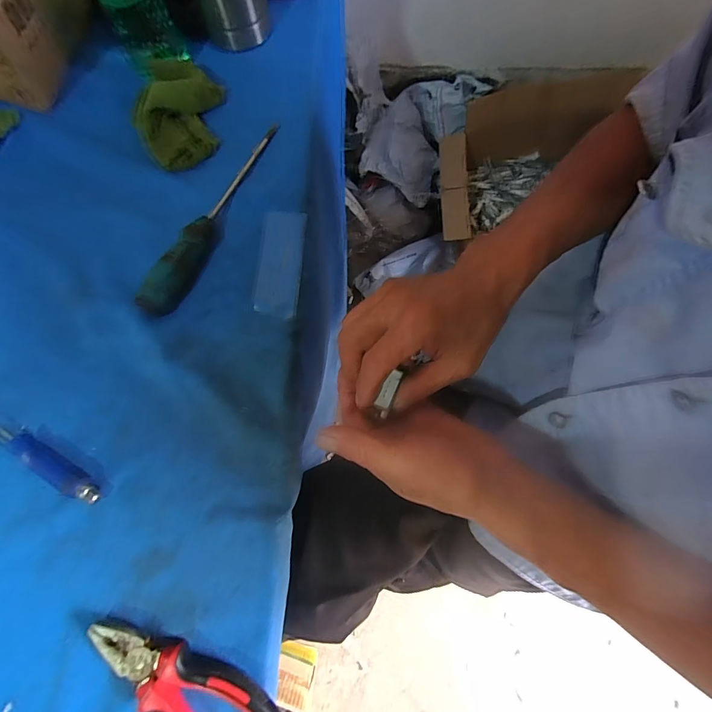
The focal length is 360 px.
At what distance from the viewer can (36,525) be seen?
0.306 metres

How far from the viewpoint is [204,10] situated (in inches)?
16.51

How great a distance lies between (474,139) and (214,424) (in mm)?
925

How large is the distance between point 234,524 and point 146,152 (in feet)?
1.270

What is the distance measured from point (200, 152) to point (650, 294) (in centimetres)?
42.6

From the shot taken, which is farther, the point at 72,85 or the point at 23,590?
the point at 72,85

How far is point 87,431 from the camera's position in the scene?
1.054 ft

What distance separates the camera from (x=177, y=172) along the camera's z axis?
1.258 ft

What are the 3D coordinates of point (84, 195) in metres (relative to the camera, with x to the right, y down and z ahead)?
(-0.290, -0.171, 0.385)

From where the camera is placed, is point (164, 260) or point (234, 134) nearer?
point (164, 260)

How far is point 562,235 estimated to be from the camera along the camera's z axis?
288 millimetres

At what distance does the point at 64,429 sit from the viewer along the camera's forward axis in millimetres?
322

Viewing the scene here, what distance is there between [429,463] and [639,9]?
3.461 feet

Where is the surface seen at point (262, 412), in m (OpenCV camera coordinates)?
(-0.083, 0.051, 0.323)

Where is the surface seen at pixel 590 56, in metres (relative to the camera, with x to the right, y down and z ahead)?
(0.532, -0.680, 0.819)

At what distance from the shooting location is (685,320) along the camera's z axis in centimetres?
21.3

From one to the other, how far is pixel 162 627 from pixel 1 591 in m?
0.142

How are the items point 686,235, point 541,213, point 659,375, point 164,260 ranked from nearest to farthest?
point 686,235
point 659,375
point 541,213
point 164,260

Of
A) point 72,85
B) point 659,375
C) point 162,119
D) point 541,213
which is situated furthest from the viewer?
point 72,85

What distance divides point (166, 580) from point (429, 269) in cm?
90.6

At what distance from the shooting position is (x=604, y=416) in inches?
10.52

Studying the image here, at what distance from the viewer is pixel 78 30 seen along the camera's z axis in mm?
420
